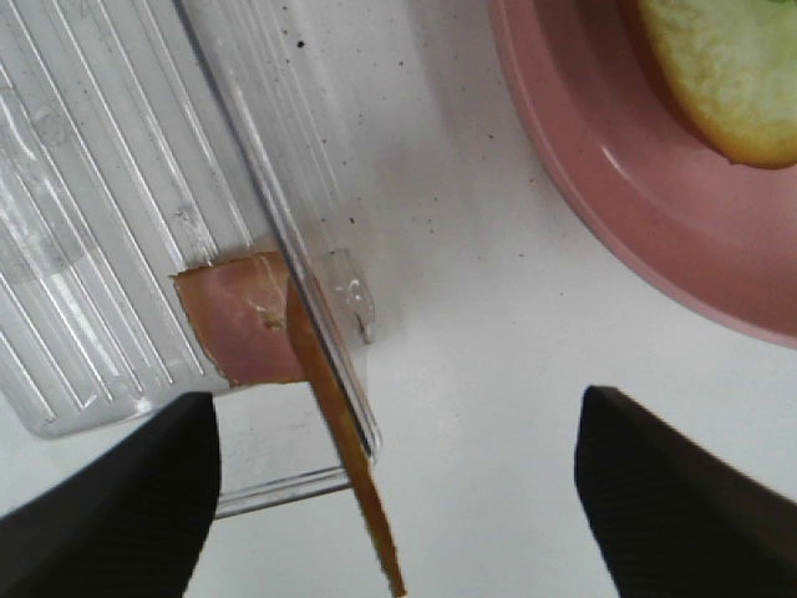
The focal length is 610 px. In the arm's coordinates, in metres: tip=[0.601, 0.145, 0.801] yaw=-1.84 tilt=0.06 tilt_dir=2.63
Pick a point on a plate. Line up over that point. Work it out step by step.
Plate: at (704, 224)
Going straight down, the gripper lands at: (395, 433)
Error right in the picture ≈ 0.081 m
Error up in the picture ≈ 0.025 m
Picture right, in the arm's axes = (cos(yaw), sin(yaw)) = (cos(-1.84), sin(-1.84)) = (-0.266, -0.964)
Picture up, in the arm's axes = (-sin(yaw), cos(yaw)) = (0.964, -0.266)
Move = error right × picture right + error up × picture up = 0.081 × (-0.266, -0.964) + 0.025 × (0.964, -0.266) = (0.003, -0.085) m
New position = tip + move = (0.601, 0.145) + (0.003, -0.085) = (0.604, 0.060) m
Distance to move = √(0.003² + (-0.085)²) = 0.085 m
Already lined up (within 0.02 m)? 0.085 ≥ 0.02, so no
